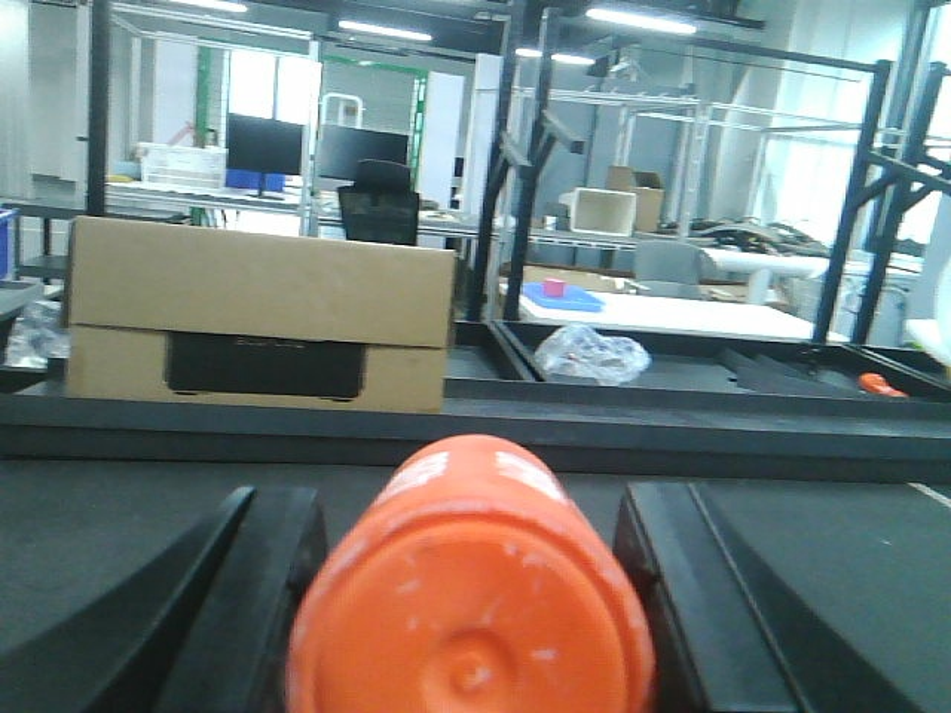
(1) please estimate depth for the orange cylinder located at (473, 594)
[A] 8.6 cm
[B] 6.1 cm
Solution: A
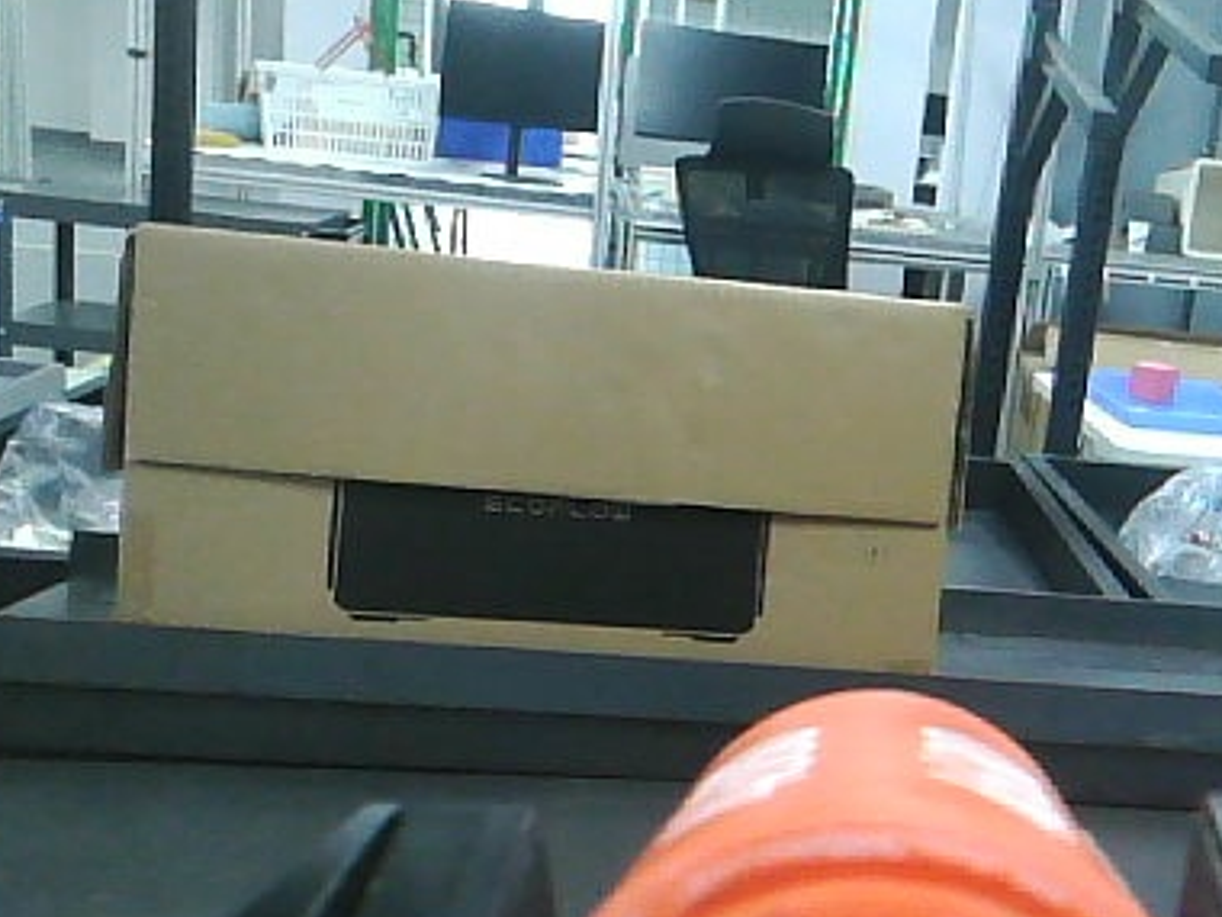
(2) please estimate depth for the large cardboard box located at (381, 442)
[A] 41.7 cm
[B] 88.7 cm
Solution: B
